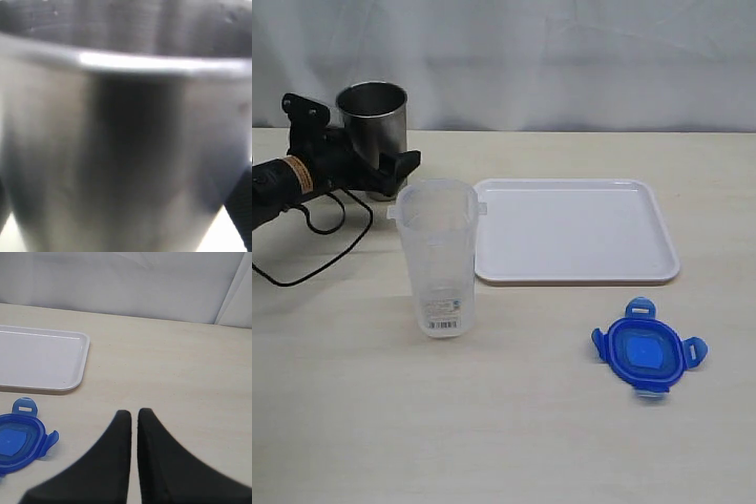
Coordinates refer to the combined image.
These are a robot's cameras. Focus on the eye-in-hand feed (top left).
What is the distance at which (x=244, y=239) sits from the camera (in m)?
0.106

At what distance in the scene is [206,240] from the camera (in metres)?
0.174

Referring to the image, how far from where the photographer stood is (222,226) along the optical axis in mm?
182

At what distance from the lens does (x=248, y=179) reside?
0.101m

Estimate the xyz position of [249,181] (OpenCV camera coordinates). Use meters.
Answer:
(0.047, 0.021, 0.100)

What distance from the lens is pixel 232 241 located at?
174mm

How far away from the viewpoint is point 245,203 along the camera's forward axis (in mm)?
104

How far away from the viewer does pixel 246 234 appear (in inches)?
4.08

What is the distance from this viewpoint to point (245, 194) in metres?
0.104

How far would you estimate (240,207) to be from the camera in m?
0.108
